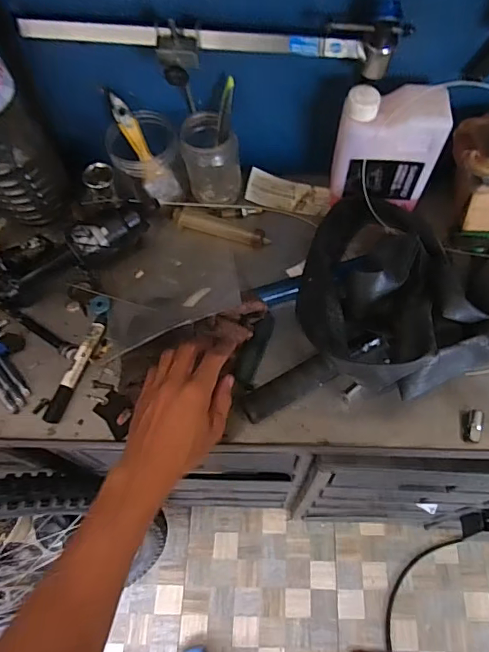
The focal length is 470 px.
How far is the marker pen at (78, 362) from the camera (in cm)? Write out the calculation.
Edges: (104, 314), (48, 423)
Actual size across the line of sight ≈ 14.9 cm
Apparent size = √((104 − 48)² + (423 − 314)²) = 123 px
Depth = focal length × actual size / apparent size = 470 × 14.9 / 123 = 56.9 cm
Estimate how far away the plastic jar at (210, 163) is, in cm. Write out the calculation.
Edges: (206, 111), (215, 205)
Actual size across the line of sight ≈ 13.0 cm
Apparent size = √((215 − 206)² + (205 − 111)²) = 94 px
Depth = focal length × actual size / apparent size = 470 × 13.0 / 94 = 65.0 cm
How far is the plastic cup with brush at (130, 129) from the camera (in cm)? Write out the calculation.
Edges: (110, 89), (167, 204)
Actual size across the line of sight ≈ 17.2 cm
Apparent size = √((167 − 110)² + (204 − 89)²) = 128 px
Depth = focal length × actual size / apparent size = 470 × 17.2 / 128 = 63.2 cm
